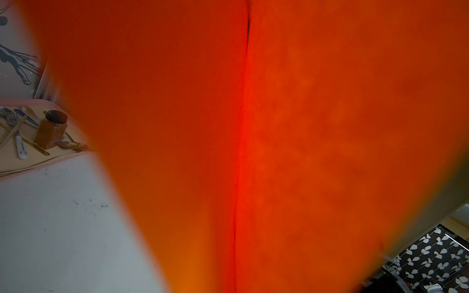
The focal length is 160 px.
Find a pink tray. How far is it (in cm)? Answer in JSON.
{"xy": [45, 164], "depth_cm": 46.4}
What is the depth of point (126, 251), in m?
0.435
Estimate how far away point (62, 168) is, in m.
0.488
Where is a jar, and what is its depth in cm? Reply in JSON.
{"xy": [50, 130], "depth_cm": 47.0}
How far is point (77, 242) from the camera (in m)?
0.385
